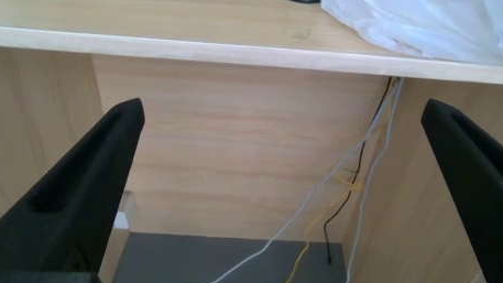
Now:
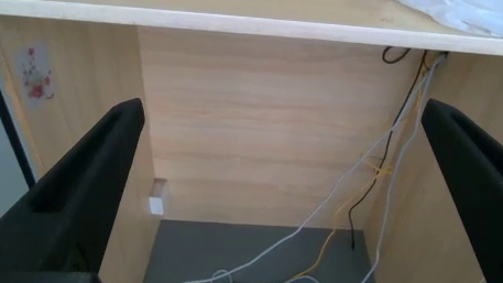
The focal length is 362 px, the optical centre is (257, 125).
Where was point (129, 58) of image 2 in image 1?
[73, 69]
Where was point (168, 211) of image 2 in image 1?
[135, 225]
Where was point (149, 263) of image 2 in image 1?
[112, 279]
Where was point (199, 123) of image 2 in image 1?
[160, 135]
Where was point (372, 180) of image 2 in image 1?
[347, 192]
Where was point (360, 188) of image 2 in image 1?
[334, 201]
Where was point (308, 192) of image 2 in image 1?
[280, 204]
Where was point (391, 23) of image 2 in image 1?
[308, 40]
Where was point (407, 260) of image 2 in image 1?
[379, 281]
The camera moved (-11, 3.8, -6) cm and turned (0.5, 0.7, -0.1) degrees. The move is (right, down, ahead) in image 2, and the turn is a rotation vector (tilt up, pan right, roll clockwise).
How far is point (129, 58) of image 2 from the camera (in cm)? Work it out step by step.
Same point in image 1: (73, 69)
Lens distortion: small
With the camera's turn undone = (73, 69) rotated by (-0.5, -0.7, 0.1) degrees = (68, 72)
Disparity in x = 68 − 129 = -61 px
Pixels from centre = 68 − 257 = -189 px
Depth = (focal length × move right − pixels from centre × move ahead) ÷ disparity = (362 × (-11) − (-189) × (-6)) ÷ (-61) = (-3982 − 1134) ÷ (-61) = -5116 ÷ (-61) = 83.9 cm
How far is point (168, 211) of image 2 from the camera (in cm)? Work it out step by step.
Same point in image 1: (135, 225)
Lens distortion: small
With the camera's turn undone = (135, 225) rotated by (-0.5, -0.7, 0.1) degrees = (130, 229)
Disparity in x = 130 − 168 = -38 px
Pixels from centre = 130 − 257 = -127 px
Depth = (focal length × move right − pixels from centre × move ahead) ÷ disparity = (362 × (-11) − (-127) × (-6)) ÷ (-38) = (-3982 − 762) ÷ (-38) = -4744 ÷ (-38) = 124.8 cm
